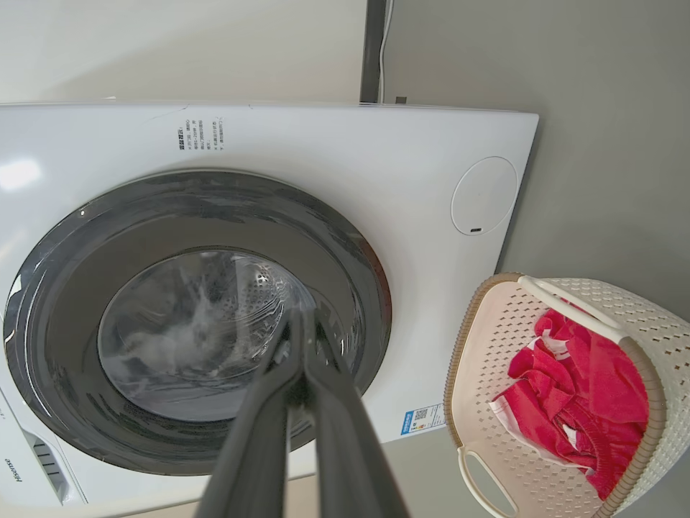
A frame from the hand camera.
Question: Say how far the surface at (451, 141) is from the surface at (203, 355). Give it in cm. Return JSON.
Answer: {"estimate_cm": 44.2}

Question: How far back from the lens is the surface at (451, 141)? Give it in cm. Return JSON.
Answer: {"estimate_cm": 44.2}

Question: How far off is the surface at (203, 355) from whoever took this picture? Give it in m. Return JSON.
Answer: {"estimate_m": 0.505}

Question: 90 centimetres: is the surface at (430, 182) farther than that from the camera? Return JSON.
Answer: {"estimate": false}

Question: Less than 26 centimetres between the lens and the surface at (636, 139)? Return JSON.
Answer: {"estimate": false}

